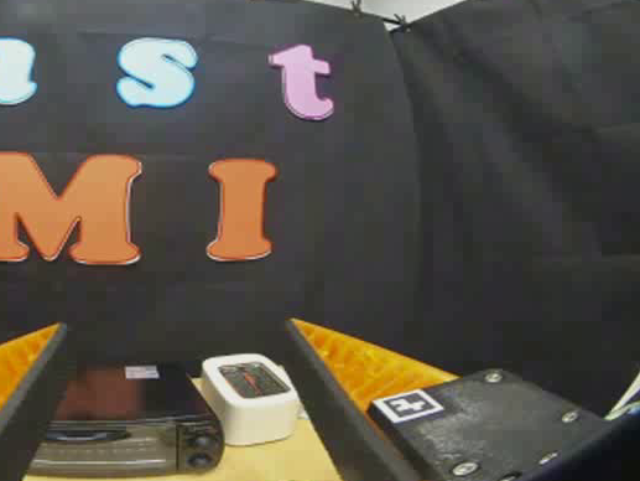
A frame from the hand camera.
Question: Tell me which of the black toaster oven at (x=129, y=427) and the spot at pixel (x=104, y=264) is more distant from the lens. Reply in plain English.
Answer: Comparing the spot at pixel (x=104, y=264) and the black toaster oven at (x=129, y=427), the more distant object is the spot at pixel (x=104, y=264).

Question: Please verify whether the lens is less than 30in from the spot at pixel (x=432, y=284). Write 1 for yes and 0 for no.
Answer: 0

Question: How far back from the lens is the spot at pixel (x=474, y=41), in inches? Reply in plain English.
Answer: The camera is separated from the spot at pixel (x=474, y=41) by 31.9in.

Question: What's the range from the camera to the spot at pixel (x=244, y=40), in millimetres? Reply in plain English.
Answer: In this image, the depth of the spot at pixel (x=244, y=40) is roughly 770mm.

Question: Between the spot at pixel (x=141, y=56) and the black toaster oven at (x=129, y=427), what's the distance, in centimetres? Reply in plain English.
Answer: Going straight from the spot at pixel (x=141, y=56) to the black toaster oven at (x=129, y=427) covers 75.6cm.

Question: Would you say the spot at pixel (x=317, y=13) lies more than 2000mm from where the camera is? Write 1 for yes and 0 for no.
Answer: 0

